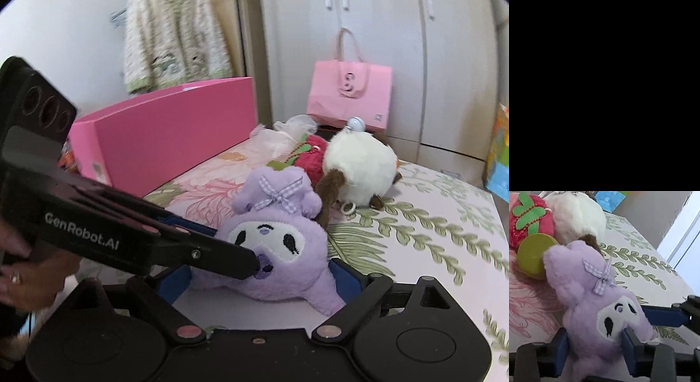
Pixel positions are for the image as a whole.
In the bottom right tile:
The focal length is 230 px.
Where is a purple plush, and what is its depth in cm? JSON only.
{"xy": [594, 306], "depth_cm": 15.4}
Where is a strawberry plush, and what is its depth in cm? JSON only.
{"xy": [526, 223], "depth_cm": 20.5}
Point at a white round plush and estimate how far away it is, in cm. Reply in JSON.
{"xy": [578, 216], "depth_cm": 22.1}
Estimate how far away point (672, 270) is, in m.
0.370
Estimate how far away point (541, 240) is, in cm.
18.5
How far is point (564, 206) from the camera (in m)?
0.227
